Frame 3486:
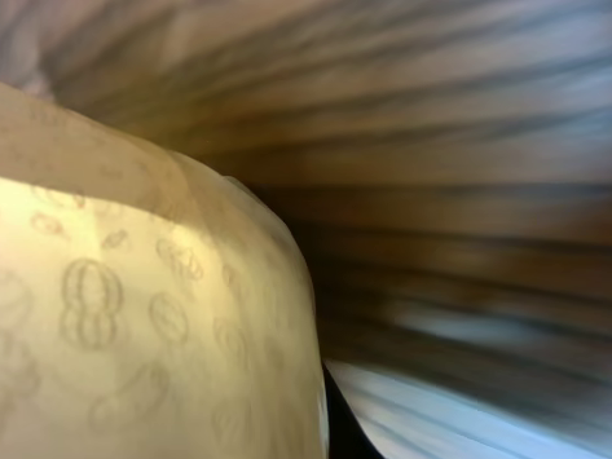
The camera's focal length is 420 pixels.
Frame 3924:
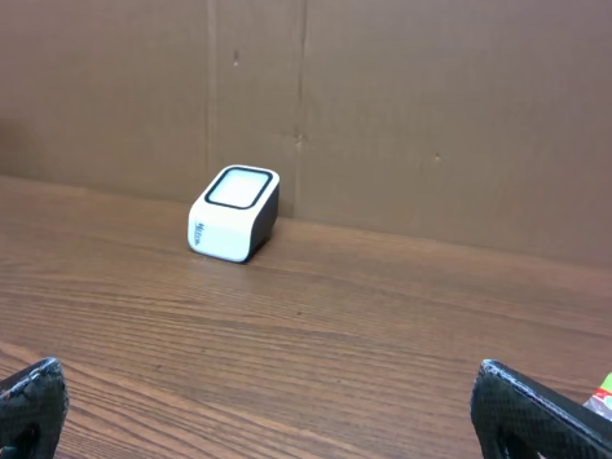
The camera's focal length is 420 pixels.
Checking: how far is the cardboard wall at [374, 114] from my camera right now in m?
approximately 0.579 m

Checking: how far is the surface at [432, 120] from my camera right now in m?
approximately 0.564 m

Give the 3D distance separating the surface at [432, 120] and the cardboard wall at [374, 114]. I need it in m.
approximately 0.075 m

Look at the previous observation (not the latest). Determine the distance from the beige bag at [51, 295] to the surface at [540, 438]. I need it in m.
approximately 0.085 m

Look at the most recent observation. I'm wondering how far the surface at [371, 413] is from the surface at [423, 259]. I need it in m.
approximately 0.280 m

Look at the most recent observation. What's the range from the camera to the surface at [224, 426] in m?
approximately 0.302 m

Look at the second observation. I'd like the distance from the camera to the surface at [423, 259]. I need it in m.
approximately 0.567 m

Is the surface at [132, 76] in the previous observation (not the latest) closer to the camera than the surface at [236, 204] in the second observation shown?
yes

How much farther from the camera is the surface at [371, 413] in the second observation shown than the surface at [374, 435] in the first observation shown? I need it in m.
0.221 m

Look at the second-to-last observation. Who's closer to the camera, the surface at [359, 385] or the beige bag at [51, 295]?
the beige bag at [51, 295]

